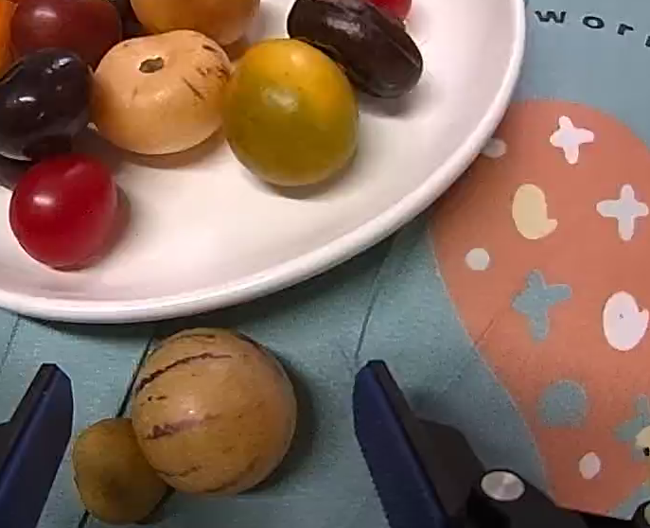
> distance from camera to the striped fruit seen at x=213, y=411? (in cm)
~11.8 cm
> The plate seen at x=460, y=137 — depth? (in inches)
~5.9 in
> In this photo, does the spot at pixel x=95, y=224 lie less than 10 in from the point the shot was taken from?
yep
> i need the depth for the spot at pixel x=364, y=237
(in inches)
~5.3 in
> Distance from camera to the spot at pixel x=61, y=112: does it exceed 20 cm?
nope
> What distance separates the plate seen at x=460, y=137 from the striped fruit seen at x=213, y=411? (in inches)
~3.6 in
